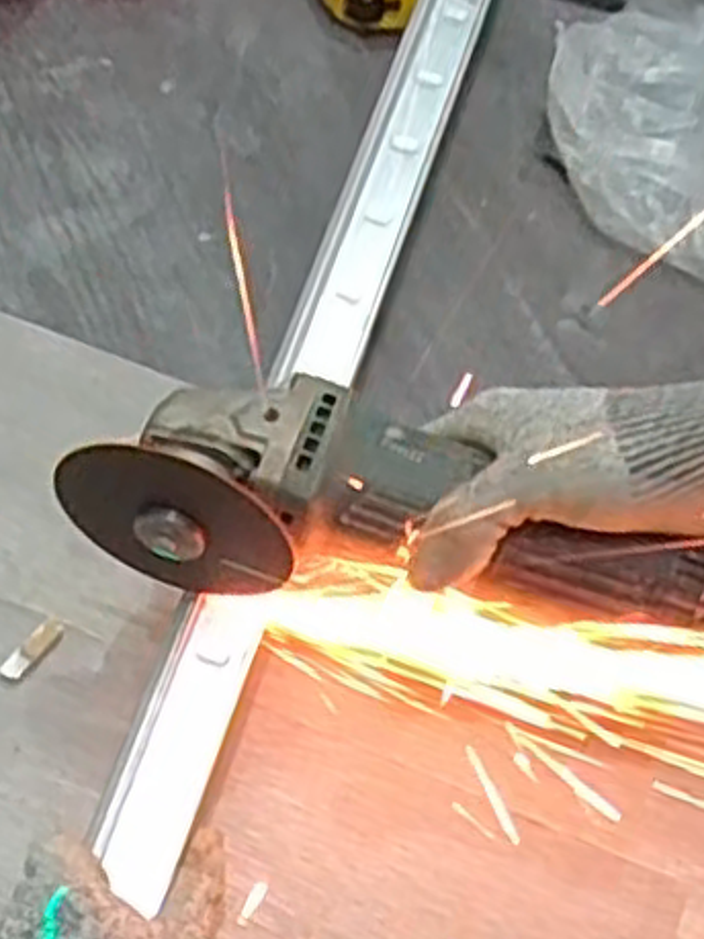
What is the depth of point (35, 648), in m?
0.571
